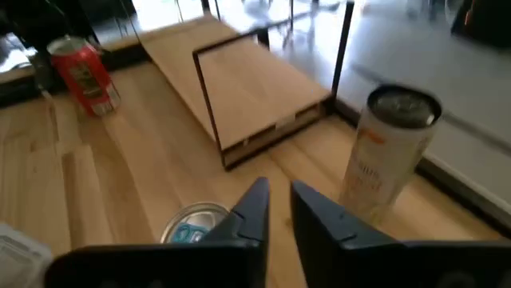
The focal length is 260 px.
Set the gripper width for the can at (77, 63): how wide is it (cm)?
~6.5 cm

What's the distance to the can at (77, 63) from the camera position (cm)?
~39.3 cm

